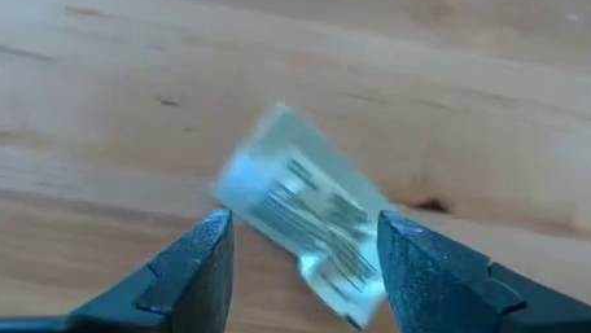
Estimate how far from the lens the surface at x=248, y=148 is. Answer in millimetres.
~117 millimetres
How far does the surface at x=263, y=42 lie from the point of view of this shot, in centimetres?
~11.1 centimetres
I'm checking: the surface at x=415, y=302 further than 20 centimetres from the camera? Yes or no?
no
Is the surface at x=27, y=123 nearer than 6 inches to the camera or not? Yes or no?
yes
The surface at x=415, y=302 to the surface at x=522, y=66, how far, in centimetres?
~7.5 centimetres
